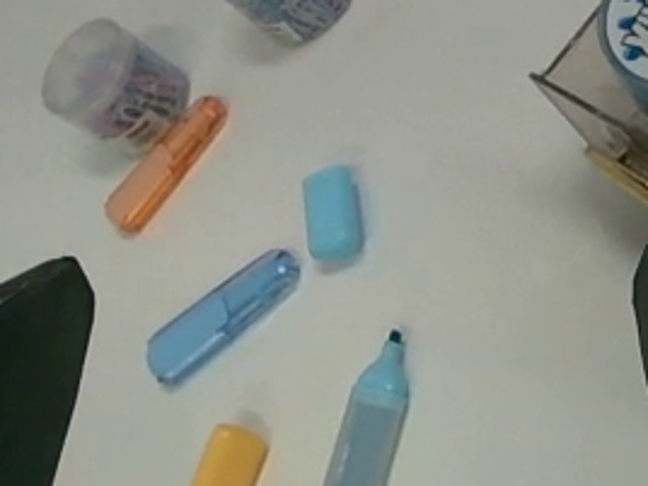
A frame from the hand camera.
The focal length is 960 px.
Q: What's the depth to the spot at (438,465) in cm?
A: 36.3
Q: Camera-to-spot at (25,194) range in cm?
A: 58.6
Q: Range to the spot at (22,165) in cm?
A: 60.1
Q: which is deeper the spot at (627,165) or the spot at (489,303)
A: spot at (489,303)
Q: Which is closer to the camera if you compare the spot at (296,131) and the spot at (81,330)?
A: spot at (81,330)
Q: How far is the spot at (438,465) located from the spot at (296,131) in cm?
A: 18.5
